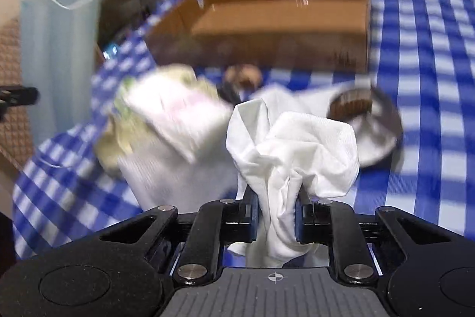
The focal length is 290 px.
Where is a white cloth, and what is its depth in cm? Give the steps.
Location: (280, 148)
Edges: (241, 178), (357, 174)
Size in pixels = √((357 - 241)² + (178 - 174)²) = 116 px
Real size ≈ 5.6 cm
Distance = focal length · real size / size in pixels = 290 · 5.6 / 116 = 14.0 cm
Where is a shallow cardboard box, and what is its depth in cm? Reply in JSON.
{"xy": [287, 37], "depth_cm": 33.6}
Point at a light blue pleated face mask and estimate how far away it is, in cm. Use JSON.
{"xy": [59, 23], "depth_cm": 20.3}
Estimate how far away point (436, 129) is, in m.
0.27
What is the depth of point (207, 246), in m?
0.07
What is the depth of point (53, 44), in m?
0.21
